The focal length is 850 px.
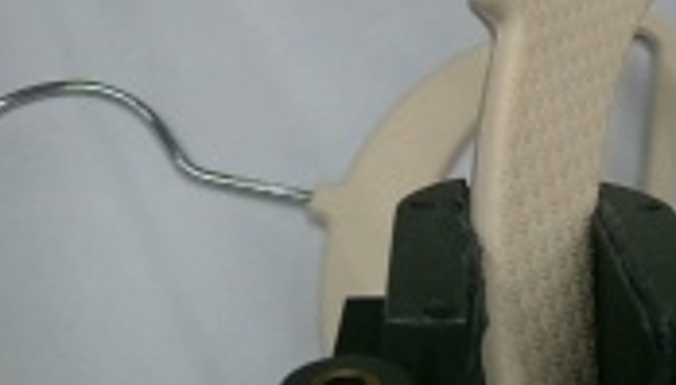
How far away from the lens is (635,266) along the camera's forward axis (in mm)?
81

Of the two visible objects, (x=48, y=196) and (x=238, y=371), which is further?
(x=48, y=196)

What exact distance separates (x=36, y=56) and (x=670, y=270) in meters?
0.164

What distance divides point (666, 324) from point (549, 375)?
20 millimetres

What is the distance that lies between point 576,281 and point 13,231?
0.125 metres

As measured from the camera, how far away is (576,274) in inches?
3.61

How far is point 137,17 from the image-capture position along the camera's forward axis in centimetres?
21.0

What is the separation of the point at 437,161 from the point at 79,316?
0.256ft

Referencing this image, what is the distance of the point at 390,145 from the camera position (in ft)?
0.610

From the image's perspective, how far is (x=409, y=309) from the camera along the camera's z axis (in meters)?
0.076

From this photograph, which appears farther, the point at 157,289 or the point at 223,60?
the point at 223,60

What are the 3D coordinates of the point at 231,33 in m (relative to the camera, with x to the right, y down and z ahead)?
(-0.025, -0.038, 0.207)

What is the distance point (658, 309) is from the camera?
7.2 centimetres

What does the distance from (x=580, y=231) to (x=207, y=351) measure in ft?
0.298

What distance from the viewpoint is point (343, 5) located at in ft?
0.698

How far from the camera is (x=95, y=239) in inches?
6.97

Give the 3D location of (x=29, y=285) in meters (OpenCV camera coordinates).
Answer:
(-0.059, 0.018, 0.172)

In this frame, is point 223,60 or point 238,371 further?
point 223,60

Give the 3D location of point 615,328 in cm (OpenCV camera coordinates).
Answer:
(2.8, 1.4, 8.3)

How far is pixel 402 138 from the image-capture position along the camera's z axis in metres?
0.187

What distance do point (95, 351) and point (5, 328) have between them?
0.018 meters
